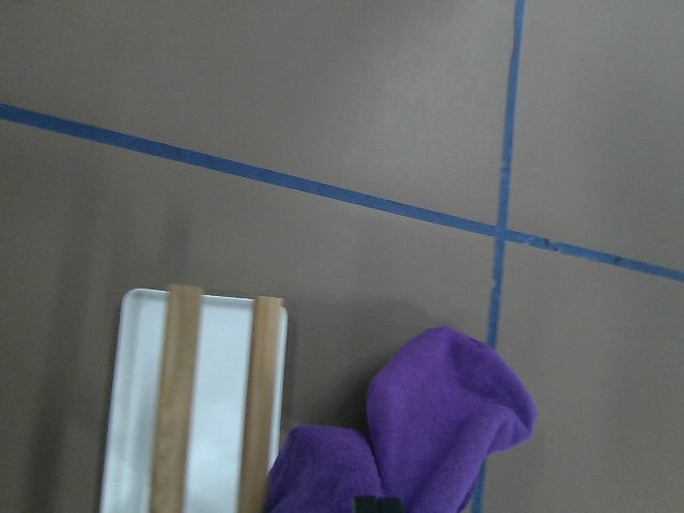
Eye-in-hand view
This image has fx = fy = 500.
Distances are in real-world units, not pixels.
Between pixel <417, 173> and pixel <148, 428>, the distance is 27.4 centimetres.
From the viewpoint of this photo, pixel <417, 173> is 40.7 centimetres away.
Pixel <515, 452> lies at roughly 41.1 centimetres from the camera.
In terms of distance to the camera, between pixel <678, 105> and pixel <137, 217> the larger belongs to pixel <678, 105>.
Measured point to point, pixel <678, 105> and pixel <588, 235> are 18.9 centimetres apart.
